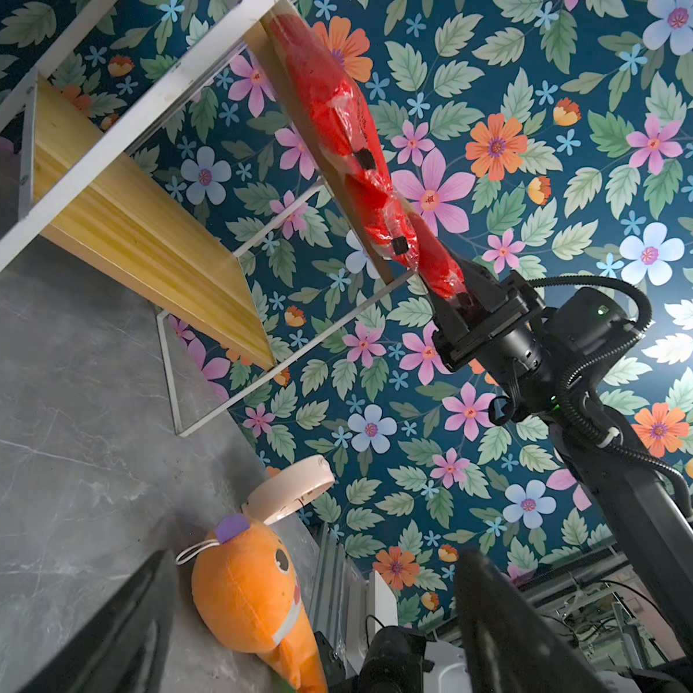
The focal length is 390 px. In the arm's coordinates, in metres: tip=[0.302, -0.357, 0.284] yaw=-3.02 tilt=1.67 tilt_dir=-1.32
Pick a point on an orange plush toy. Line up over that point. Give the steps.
Orange plush toy: pixel (244, 571)
Where the gripper would land: left of the image
Gap right in the image ≈ 0.128 m
Gap up in the image ≈ 0.209 m
Image right, in the arm's axes = (cos(yaw), sin(yaw)) = (cos(-3.02), sin(-3.02)) = (-0.993, -0.121)
Image up, in the arm's axes = (-sin(yaw), cos(yaw)) = (0.121, -0.993)
Move = gap right × image right + gap up × image up = 0.128 × (-0.993, -0.121) + 0.209 × (0.121, -0.993) = (-0.102, -0.223) m
Target = tip + move = (0.302, -0.357) + (-0.102, -0.223) = (0.200, -0.580) m
Length of the move = √((-0.102)² + (-0.223)²) = 0.245 m
Lined up already (within 0.02 m)? 0.245 ≥ 0.02, so no
